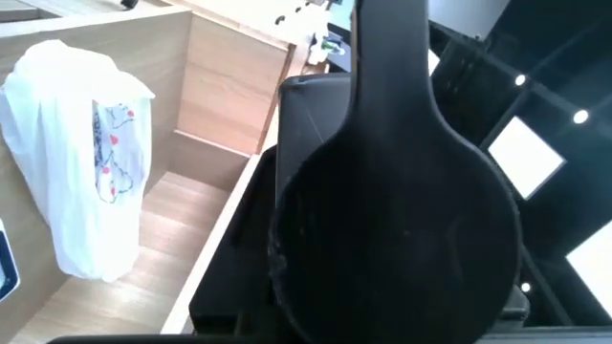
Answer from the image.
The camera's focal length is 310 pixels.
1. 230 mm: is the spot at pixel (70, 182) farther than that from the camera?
yes
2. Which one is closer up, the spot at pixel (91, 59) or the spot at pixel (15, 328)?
the spot at pixel (91, 59)
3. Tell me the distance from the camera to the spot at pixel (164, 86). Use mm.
741 mm
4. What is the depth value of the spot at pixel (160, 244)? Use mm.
748 mm
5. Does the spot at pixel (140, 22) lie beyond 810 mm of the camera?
no
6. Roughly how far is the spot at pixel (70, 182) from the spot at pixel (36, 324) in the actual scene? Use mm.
342 mm
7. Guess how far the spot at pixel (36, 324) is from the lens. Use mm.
531 mm
